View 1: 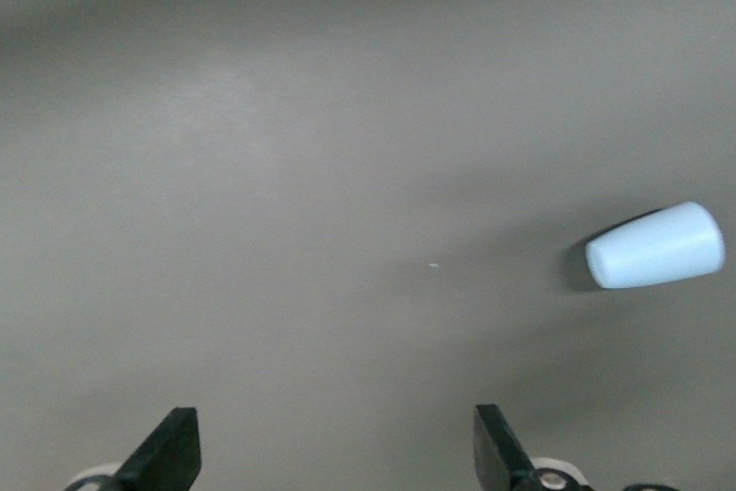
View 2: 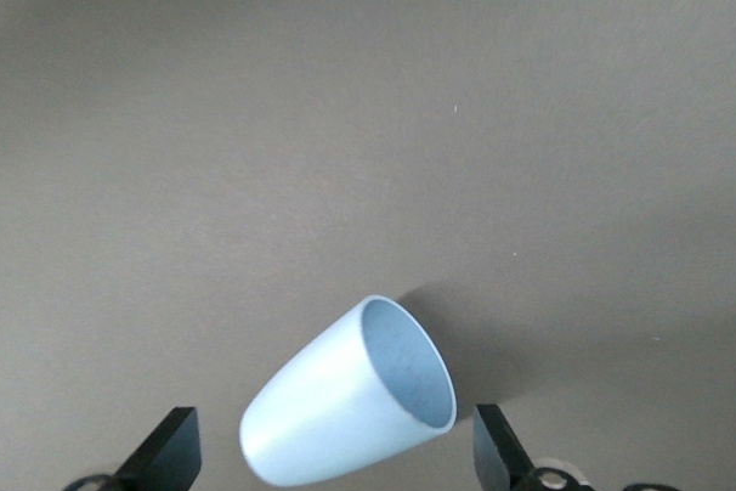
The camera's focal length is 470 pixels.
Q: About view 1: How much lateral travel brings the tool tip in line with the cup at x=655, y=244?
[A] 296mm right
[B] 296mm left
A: [A]
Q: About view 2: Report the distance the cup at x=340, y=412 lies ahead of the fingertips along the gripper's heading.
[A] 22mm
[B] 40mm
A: [B]
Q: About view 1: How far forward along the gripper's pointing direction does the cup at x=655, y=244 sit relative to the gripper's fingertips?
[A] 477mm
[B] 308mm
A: [B]
